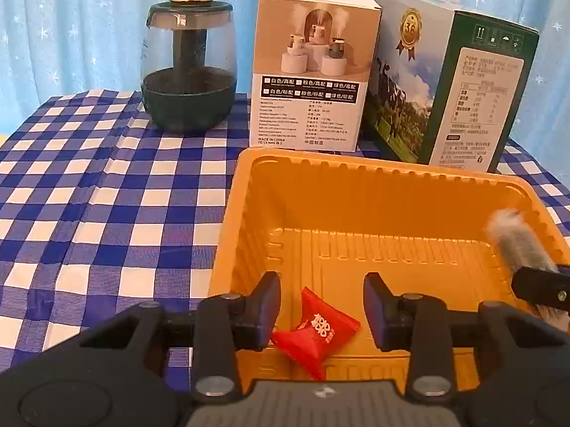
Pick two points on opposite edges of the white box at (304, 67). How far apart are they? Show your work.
Physical size ≈ 13.0 cm
Edges: (253, 63), (369, 74)
Size in pixels = √((369 - 253)² + (74 - 63)²) = 117 px
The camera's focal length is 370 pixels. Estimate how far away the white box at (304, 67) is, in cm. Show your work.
Depth = focal length × physical size / size in pixels = 370 × 13.0 / 117 = 41.1 cm
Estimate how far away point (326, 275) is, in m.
0.288
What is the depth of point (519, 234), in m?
0.201
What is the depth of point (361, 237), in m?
0.326
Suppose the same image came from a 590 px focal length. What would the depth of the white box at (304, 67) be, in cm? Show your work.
Depth = focal length × physical size / size in pixels = 590 × 13.0 / 117 = 65.6 cm
